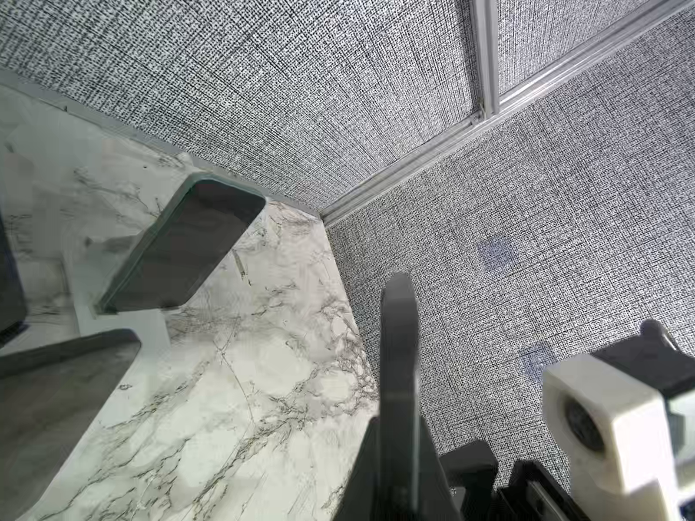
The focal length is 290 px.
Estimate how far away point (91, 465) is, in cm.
22.4
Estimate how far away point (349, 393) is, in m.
0.546
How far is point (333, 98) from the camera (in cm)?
49.8
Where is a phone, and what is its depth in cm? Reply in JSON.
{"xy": [213, 209], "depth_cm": 23.5}
